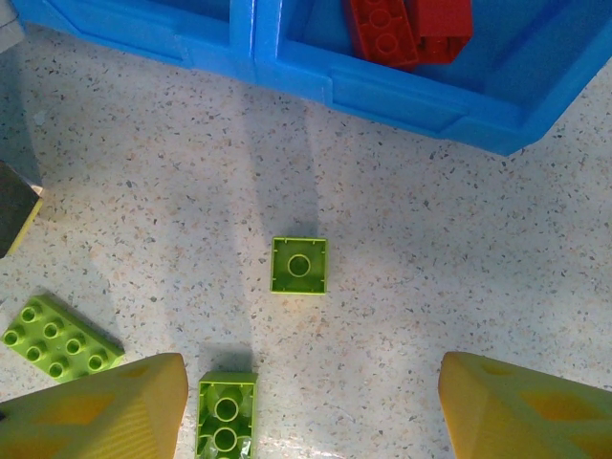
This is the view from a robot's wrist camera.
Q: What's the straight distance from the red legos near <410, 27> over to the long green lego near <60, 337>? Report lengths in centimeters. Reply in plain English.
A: Close to 27.7 centimetres.
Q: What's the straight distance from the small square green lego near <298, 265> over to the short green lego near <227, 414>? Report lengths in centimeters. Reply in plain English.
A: Close to 9.2 centimetres.
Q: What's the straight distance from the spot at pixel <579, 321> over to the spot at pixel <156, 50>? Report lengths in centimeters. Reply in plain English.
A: Close to 30.8 centimetres.
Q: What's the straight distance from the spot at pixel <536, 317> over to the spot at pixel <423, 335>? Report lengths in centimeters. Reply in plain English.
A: Close to 7.4 centimetres.
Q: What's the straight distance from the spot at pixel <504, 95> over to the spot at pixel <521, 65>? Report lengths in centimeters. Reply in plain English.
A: Close to 1.7 centimetres.
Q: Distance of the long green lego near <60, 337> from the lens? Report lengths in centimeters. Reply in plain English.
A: Approximately 21.7 centimetres.
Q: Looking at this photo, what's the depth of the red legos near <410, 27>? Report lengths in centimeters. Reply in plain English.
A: That's 22.2 centimetres.
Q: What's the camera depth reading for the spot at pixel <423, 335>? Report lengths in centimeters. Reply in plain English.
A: The depth is 23.3 centimetres.
